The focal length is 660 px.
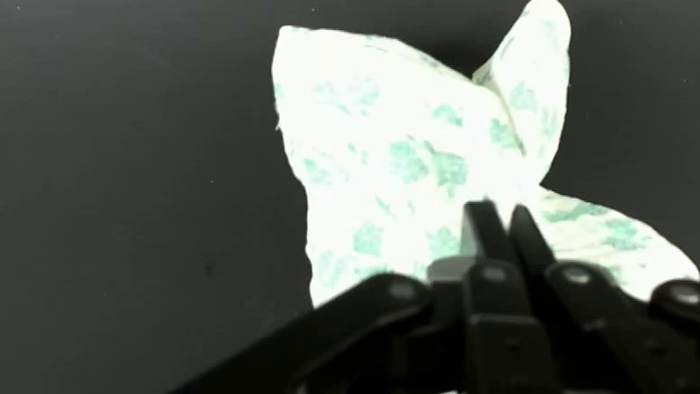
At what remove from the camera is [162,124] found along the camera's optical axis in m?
0.323

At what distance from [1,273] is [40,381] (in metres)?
0.078

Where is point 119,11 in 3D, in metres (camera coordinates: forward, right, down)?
(0.300, -0.103, -0.083)

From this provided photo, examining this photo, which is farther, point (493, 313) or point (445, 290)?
point (445, 290)

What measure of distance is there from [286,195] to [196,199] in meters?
0.047

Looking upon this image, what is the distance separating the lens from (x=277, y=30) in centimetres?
29.6

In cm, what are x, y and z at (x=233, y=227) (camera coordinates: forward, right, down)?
(34.6, -6.0, 1.6)

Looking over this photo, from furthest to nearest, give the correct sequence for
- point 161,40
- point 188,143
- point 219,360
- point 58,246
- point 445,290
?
point 219,360
point 58,246
point 188,143
point 161,40
point 445,290

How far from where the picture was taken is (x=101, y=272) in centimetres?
36.8

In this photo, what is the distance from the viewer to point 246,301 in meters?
0.367

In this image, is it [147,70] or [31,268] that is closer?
[147,70]

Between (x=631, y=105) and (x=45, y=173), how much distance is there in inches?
11.28

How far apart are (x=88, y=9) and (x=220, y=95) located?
0.068 meters

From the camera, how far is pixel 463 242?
16.2 centimetres

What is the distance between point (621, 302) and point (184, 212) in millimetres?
263

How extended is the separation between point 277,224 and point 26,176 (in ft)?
0.424

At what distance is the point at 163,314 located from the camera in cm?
37.7

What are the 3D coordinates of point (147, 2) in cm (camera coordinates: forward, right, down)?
(29.6, -9.0, -8.7)

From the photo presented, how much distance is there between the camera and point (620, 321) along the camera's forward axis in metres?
0.105

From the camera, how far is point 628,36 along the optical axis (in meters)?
0.281

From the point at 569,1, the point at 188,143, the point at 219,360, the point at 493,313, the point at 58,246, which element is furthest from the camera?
the point at 219,360

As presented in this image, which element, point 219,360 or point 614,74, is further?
point 219,360

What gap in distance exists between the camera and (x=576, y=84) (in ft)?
0.963
